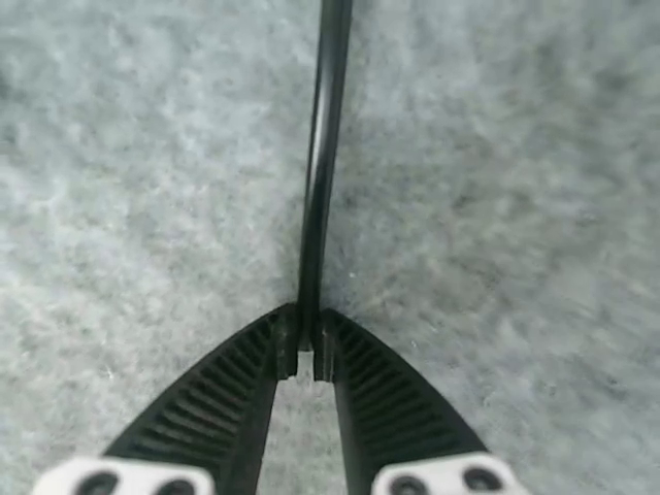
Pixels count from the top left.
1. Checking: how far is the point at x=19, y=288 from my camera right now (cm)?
12.0 centimetres.
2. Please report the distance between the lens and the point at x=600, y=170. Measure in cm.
I'd say 9.9 centimetres.
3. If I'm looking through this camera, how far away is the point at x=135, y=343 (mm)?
The camera is 126 millimetres from the point at x=135, y=343.
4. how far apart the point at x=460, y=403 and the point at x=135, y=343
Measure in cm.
Looks like 9.1 centimetres.
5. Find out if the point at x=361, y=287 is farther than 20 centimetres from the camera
no
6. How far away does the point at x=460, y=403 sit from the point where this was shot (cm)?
Maybe 13.2 centimetres.
